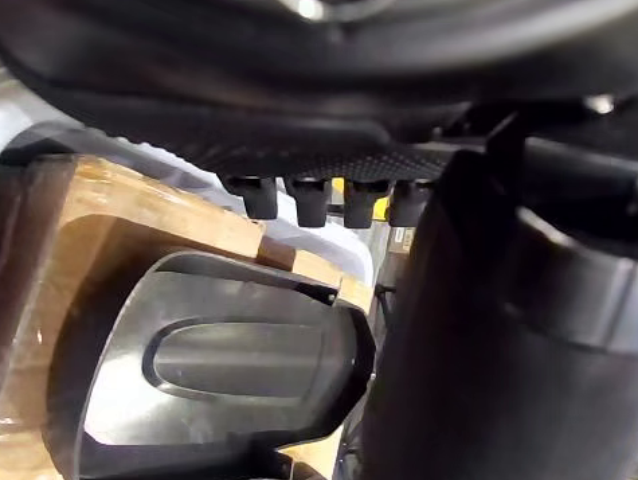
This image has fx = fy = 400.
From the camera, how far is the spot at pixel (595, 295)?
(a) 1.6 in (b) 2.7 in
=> (a) 1.6 in
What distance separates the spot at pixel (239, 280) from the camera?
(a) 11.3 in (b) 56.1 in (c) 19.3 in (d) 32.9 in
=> (a) 11.3 in
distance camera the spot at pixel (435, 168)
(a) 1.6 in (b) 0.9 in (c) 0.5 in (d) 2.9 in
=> (d) 2.9 in
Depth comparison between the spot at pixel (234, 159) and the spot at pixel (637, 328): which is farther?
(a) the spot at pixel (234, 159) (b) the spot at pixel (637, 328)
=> (a) the spot at pixel (234, 159)
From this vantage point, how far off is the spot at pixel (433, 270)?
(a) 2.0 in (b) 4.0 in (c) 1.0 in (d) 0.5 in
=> (a) 2.0 in
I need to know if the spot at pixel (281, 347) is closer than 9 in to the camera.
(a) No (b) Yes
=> (a) No
